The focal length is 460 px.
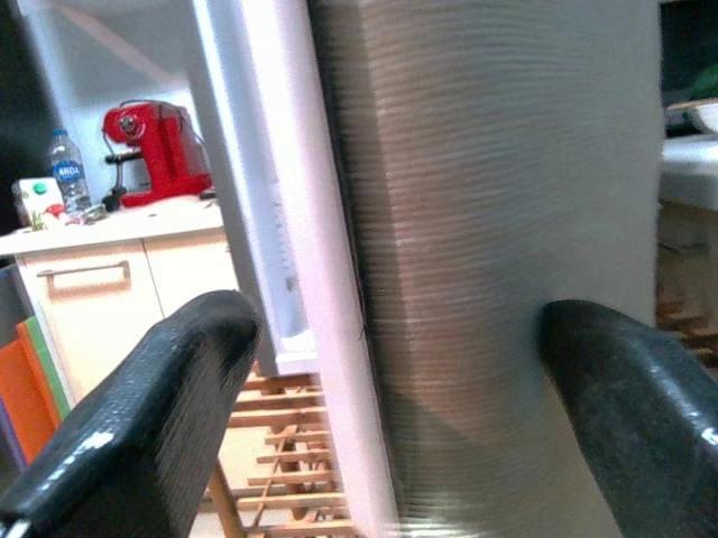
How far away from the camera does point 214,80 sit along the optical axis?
448 mm

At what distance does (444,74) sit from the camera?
0.08 metres

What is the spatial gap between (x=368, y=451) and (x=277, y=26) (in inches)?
3.55

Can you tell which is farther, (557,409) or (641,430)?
(557,409)

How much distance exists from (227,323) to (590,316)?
0.07 meters

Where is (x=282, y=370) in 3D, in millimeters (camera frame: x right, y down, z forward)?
(-94, 113, 509)

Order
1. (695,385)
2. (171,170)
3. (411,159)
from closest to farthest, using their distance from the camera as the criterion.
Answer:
(695,385), (411,159), (171,170)

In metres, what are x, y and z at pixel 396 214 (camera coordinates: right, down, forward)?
(0.006, -0.010, 0.087)

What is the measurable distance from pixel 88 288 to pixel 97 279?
0.03 m

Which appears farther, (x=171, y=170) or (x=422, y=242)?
(x=171, y=170)

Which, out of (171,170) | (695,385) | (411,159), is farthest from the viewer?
(171,170)

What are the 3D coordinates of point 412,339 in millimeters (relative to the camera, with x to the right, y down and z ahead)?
(10, 14, 93)

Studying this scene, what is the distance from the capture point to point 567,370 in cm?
8.4

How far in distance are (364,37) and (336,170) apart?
2.4 cm

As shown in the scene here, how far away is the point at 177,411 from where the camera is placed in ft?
0.21

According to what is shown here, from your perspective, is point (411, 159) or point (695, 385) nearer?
point (695, 385)

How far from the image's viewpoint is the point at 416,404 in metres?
0.10

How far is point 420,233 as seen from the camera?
8.9cm

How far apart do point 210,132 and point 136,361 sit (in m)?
0.41

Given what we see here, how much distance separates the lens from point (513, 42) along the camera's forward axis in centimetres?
8.0

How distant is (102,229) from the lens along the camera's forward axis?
92.3 cm

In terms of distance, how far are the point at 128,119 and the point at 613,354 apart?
123.8cm

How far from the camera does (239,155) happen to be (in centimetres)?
47.7
